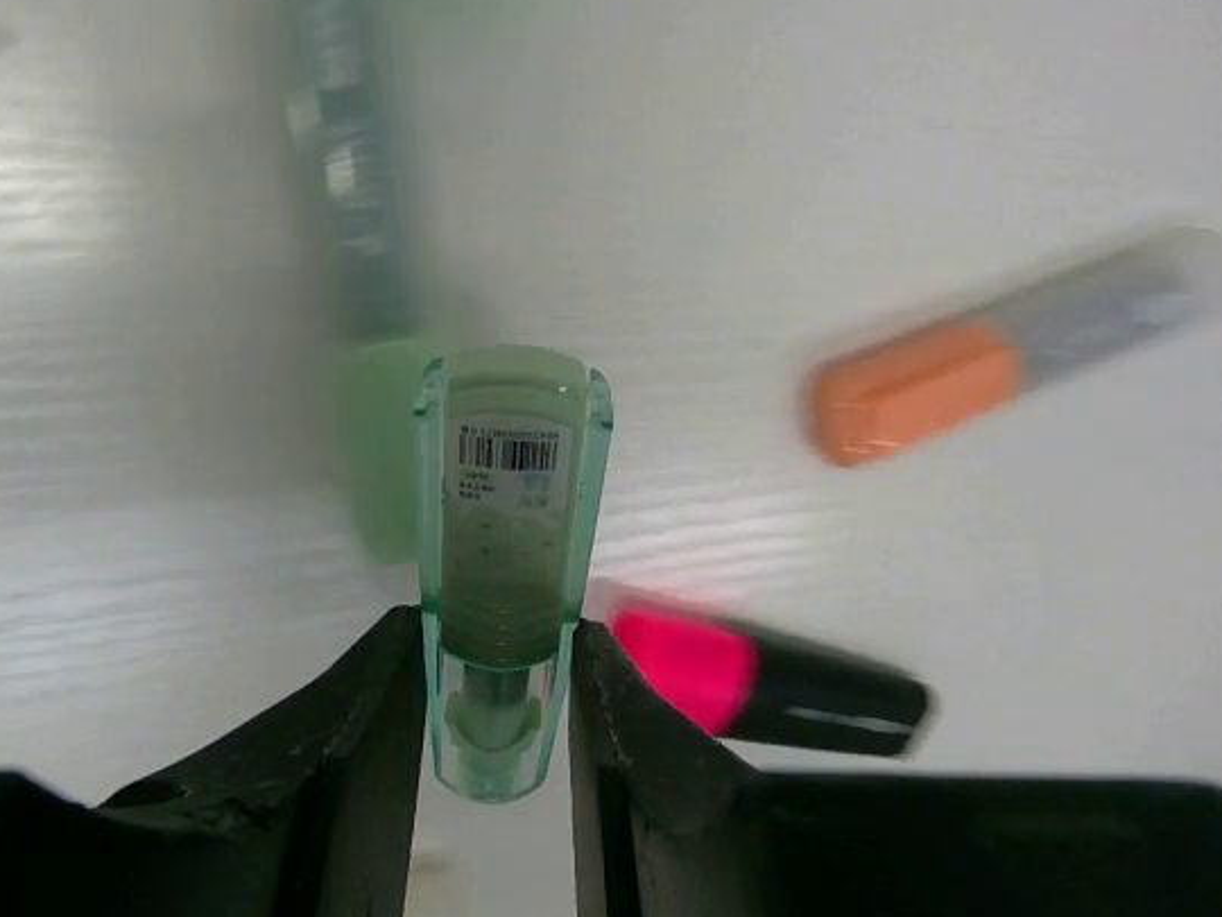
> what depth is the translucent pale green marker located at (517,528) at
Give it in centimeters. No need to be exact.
It's roughly 13 cm from the lens.
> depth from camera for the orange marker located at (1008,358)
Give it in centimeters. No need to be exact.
Roughly 20 cm from the viewpoint.
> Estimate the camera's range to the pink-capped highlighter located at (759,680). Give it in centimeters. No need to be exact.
Close to 21 cm.
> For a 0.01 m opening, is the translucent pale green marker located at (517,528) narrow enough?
no
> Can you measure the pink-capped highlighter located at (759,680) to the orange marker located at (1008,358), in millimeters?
Around 93 mm, point to point.
